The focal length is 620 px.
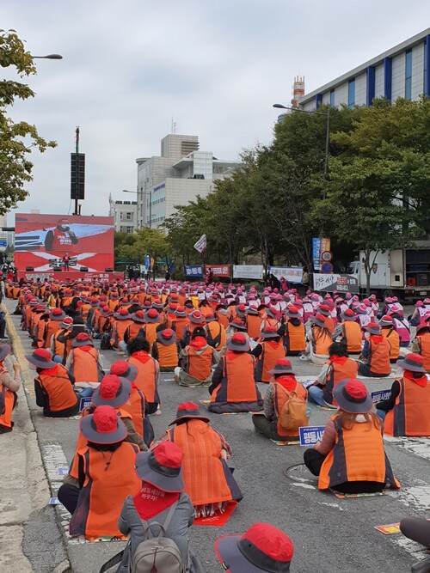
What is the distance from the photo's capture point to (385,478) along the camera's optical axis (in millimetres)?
6074

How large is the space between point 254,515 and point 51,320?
33.5 ft

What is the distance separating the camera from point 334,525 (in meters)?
5.38

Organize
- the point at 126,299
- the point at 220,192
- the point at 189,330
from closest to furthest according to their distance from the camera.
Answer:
1. the point at 189,330
2. the point at 126,299
3. the point at 220,192

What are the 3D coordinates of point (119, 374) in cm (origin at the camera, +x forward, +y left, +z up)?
(714, 110, -100)

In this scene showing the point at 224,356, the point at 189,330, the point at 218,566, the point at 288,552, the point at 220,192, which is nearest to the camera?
the point at 288,552

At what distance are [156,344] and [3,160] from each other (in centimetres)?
580

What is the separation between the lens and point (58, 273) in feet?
162

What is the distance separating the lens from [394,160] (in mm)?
32469

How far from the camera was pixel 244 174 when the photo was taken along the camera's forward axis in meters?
50.7

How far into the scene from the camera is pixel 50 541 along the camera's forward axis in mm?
5094

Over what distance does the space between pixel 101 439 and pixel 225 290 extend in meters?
24.4

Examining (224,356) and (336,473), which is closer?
(336,473)

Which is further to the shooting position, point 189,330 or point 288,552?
point 189,330

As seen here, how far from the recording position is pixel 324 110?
137 ft

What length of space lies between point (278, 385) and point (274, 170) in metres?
34.7

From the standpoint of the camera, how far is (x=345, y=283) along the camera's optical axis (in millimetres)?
30953

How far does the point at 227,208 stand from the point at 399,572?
4627cm

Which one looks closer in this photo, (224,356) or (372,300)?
(224,356)

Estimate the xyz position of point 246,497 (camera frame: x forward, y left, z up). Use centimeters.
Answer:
(607, -31, -206)

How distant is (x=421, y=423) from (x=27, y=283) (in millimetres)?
33463

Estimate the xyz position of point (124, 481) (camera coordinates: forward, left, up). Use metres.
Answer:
(5.06, 0.74, -1.58)

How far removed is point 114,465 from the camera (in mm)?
5051
